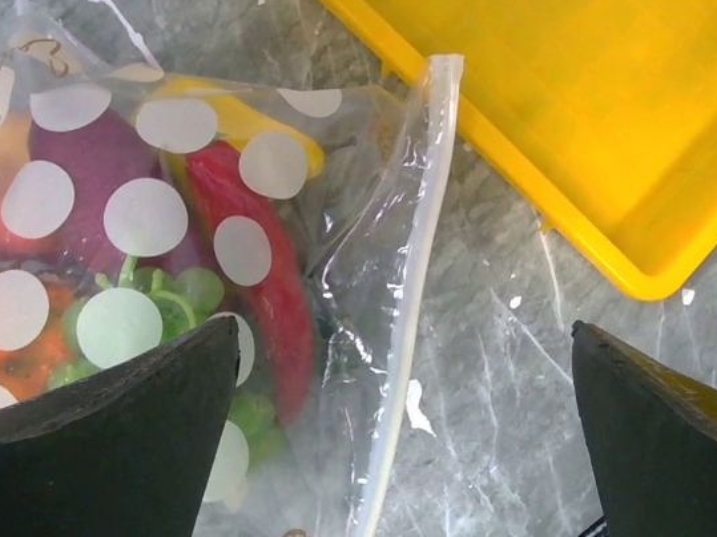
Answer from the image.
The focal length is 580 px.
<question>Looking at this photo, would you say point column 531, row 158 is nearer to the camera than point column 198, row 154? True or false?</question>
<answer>False</answer>
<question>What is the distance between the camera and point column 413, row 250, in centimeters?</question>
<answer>About 25.8 centimetres</answer>
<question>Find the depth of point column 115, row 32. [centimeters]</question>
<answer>About 33.7 centimetres</answer>
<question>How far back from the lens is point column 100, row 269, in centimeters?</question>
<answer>About 21.9 centimetres</answer>
